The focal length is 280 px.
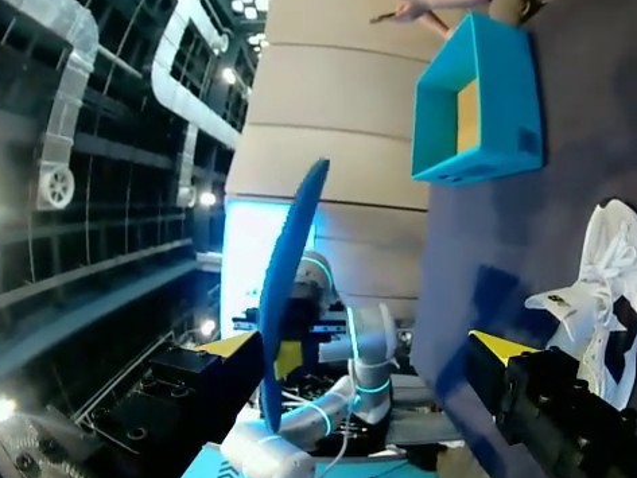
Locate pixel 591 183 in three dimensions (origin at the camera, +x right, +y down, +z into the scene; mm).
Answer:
(376, -78, 252)

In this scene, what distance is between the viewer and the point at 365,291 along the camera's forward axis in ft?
7.17

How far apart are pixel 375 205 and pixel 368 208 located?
0.06m

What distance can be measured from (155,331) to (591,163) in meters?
6.79

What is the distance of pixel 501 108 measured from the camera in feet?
1.16

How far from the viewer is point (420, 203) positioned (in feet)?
6.73

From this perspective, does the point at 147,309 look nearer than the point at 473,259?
No

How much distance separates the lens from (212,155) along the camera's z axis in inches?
245.56

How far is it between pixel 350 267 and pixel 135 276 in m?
4.72

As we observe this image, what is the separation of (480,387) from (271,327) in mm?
156

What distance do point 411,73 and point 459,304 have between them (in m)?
2.23

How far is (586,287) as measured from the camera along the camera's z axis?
18.2cm

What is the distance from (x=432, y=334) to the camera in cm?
81.4

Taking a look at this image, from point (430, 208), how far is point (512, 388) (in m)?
0.95

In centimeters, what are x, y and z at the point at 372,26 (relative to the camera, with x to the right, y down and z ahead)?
(39.6, -190.0, 198.0)

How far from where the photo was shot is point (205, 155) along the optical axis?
610.1cm

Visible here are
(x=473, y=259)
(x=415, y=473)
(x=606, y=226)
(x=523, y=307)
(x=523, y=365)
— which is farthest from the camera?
(x=415, y=473)

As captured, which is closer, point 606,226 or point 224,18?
point 606,226

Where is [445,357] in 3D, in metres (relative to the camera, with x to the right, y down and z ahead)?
(0.351, 0.346, 0.704)

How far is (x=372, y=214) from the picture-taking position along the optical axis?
204.5cm

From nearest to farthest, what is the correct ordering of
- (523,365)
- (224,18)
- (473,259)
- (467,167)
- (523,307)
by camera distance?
(523,365) → (523,307) → (467,167) → (473,259) → (224,18)

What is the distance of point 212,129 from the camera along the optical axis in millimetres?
5665

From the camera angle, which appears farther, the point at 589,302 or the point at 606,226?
the point at 606,226
